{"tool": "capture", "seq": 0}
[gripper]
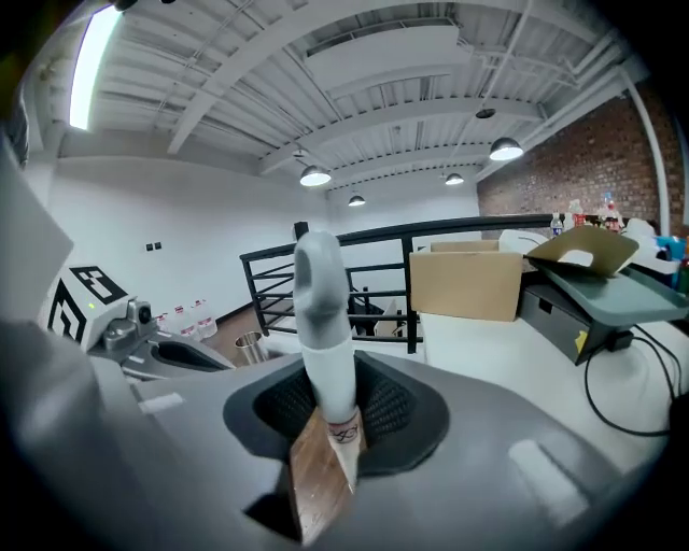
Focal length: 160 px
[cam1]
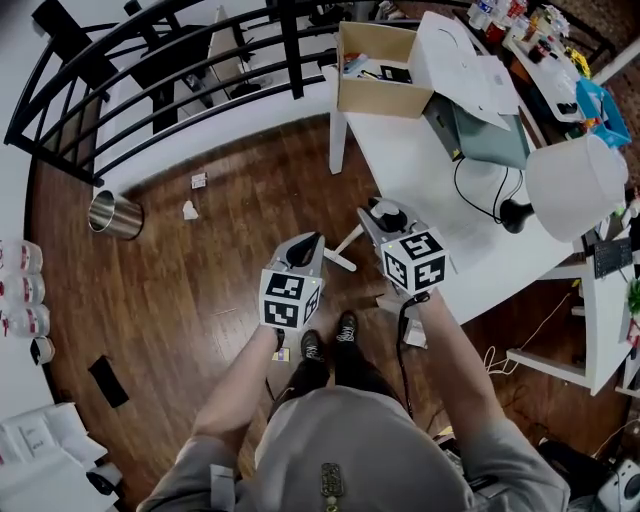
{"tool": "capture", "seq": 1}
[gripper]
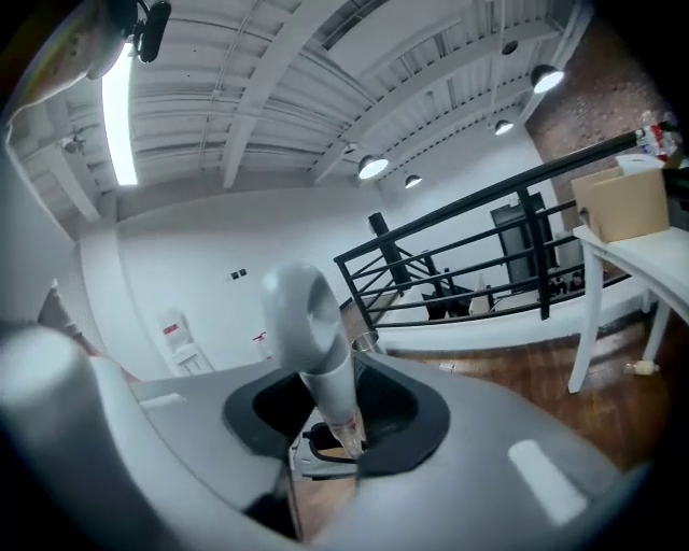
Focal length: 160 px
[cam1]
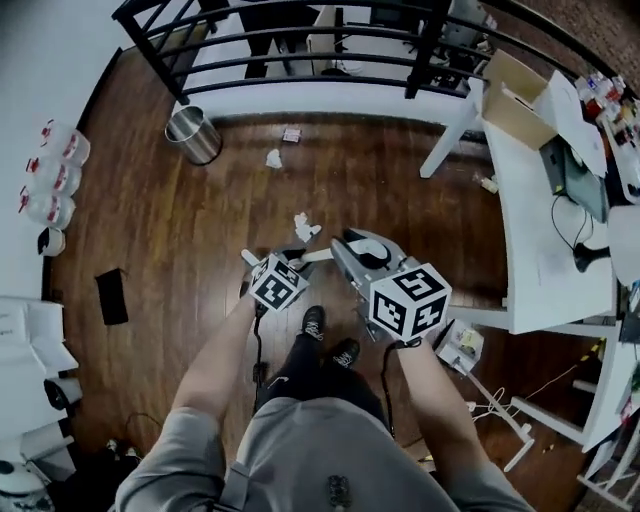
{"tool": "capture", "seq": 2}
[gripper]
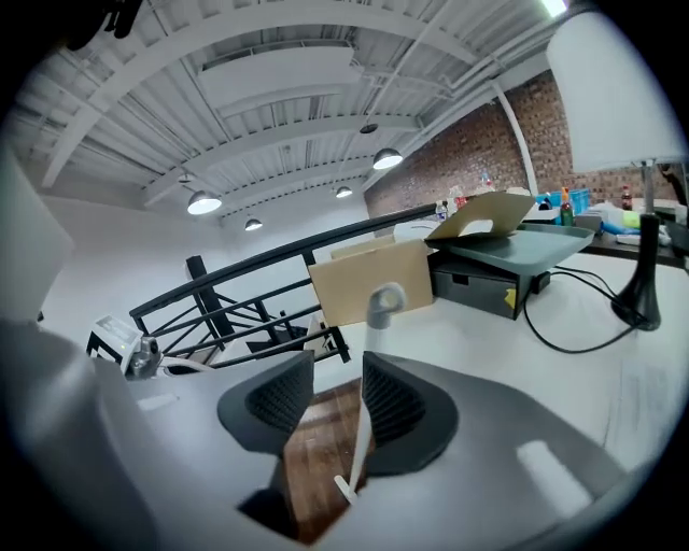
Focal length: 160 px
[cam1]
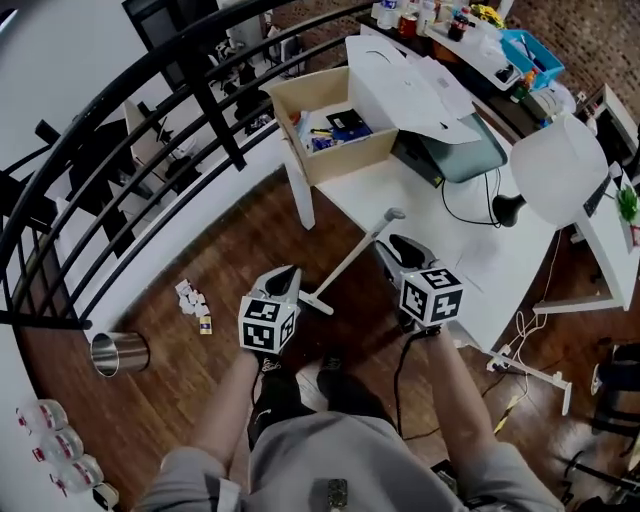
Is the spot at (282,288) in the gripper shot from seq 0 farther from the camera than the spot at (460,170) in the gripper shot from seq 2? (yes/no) yes
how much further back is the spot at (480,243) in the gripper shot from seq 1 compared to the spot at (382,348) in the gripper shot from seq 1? 3.26 meters
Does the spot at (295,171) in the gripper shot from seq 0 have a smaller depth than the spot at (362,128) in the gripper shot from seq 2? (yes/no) no
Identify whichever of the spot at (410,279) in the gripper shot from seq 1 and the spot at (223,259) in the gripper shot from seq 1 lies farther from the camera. the spot at (410,279) in the gripper shot from seq 1
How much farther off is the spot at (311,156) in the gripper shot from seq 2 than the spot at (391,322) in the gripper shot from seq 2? 3.24 meters
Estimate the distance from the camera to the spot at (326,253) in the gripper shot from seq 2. 6.40 meters
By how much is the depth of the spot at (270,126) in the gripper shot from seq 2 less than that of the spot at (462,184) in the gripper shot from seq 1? 2.23 meters
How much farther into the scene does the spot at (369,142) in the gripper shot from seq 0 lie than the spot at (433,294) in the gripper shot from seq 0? 2.76 meters
